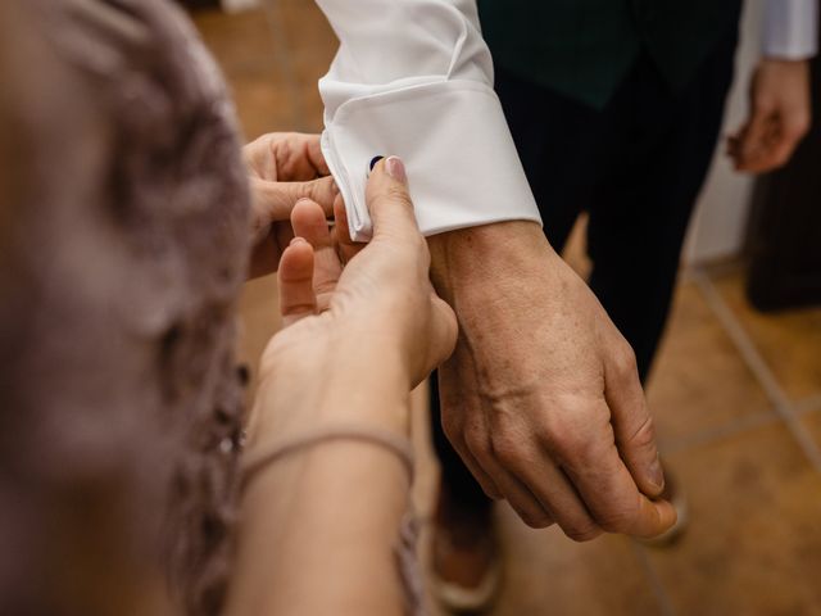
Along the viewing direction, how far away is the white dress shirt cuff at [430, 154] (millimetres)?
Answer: 608 mm
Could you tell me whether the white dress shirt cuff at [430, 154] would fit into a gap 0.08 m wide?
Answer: no
